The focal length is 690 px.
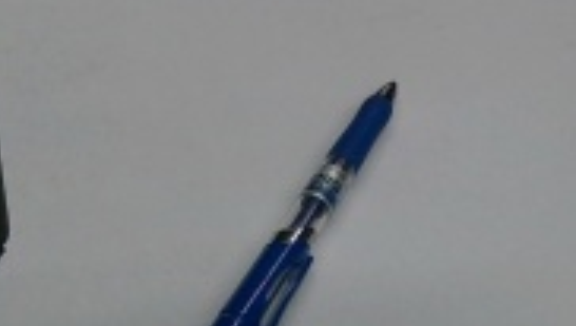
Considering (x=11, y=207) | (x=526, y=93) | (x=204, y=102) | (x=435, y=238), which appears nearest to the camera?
(x=11, y=207)

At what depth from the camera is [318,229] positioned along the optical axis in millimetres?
215

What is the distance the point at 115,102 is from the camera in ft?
0.796

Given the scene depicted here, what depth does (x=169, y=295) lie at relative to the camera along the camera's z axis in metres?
0.198

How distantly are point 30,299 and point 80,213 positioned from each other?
0.031 meters

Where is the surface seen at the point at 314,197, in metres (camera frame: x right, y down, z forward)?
(0.008, 0.011, 0.218)

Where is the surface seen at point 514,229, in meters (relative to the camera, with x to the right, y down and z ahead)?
(0.077, 0.022, 0.237)

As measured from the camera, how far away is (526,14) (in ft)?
1.092

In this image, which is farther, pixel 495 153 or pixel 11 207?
pixel 495 153

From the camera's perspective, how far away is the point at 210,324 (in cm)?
19.4

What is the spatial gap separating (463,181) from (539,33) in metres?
0.117

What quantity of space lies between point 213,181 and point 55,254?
0.178 ft

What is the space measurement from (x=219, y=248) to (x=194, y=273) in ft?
0.039

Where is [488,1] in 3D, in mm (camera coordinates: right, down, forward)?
(100, -80, 334)

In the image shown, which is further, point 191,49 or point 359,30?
point 359,30

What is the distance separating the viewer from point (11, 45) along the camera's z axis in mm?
253

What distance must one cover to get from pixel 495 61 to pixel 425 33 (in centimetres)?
3.3

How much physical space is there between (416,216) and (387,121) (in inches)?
1.55

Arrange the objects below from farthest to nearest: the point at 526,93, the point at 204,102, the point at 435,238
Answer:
the point at 526,93 → the point at 204,102 → the point at 435,238

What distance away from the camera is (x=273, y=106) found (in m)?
0.257

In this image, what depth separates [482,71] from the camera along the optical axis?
29.4 cm

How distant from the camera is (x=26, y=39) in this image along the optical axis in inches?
10.11

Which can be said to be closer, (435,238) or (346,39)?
(435,238)
